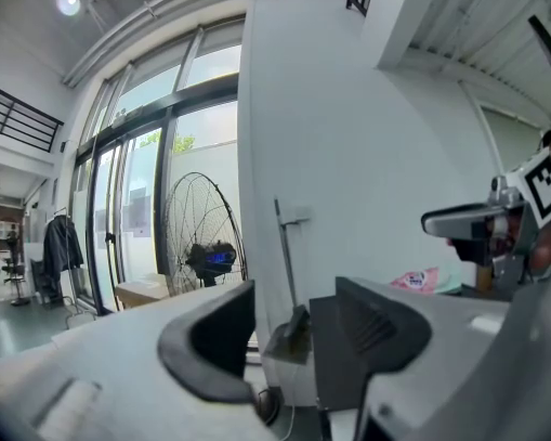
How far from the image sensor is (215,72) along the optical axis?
4.706 feet

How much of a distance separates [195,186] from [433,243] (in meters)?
1.930

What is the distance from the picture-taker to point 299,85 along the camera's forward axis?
3.076ft

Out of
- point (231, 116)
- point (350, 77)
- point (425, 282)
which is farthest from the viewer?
point (231, 116)

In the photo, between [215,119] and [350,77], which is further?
[215,119]

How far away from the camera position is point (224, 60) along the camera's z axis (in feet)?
4.682

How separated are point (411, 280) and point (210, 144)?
1739mm

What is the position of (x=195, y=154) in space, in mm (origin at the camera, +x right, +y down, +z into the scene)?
(-790, -621, 1430)

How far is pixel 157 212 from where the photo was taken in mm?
1446

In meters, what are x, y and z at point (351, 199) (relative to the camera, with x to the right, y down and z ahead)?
(0.448, -0.116, 0.898)

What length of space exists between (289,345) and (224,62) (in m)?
2.708

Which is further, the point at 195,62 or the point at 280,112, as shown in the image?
the point at 195,62

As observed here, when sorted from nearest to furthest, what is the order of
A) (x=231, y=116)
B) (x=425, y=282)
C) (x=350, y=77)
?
(x=425, y=282)
(x=350, y=77)
(x=231, y=116)

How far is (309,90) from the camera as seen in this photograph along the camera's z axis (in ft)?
3.040

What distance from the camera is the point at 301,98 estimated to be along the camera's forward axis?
3.071 ft

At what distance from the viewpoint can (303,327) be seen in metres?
0.829

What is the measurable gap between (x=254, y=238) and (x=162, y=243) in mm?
1053

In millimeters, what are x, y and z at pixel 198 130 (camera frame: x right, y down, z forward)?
(-807, -896, 1447)

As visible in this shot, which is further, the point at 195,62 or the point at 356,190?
the point at 195,62

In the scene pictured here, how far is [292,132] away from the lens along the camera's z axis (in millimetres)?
948

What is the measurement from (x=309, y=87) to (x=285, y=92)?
7.13 inches

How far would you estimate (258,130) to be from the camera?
985 millimetres

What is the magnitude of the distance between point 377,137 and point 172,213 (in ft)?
5.899
